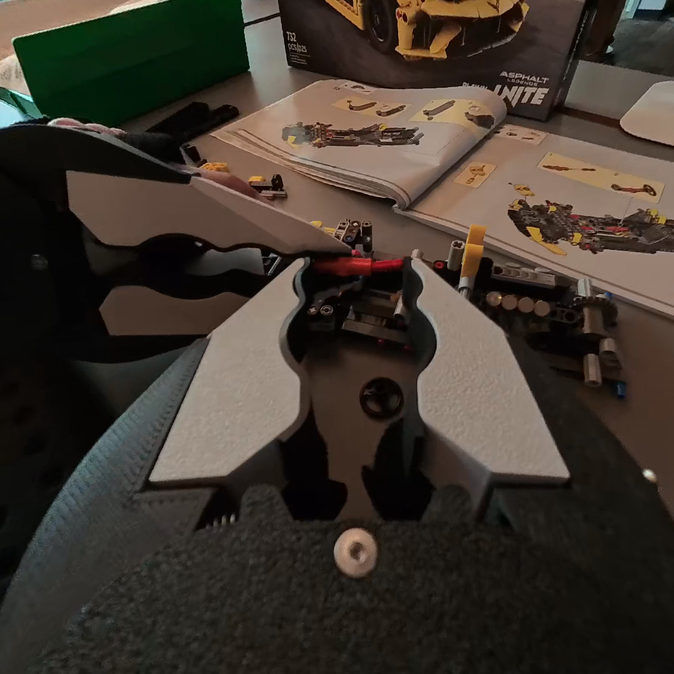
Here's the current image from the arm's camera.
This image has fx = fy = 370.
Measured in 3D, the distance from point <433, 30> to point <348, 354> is 0.388 m.
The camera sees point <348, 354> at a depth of 0.223 m.
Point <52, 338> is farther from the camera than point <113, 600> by 0.109 m.
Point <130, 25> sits 0.389 m from the camera.
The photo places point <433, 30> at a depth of 0.364 m.
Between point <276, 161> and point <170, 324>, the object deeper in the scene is point <276, 161>.
